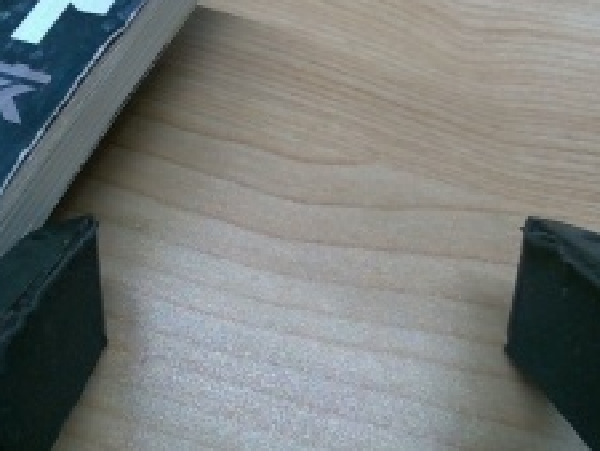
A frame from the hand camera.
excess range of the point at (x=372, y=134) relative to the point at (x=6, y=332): 68 mm.
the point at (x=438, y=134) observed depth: 127 mm.
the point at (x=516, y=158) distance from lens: 125 mm.
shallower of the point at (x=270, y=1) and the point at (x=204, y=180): The point at (x=204, y=180).
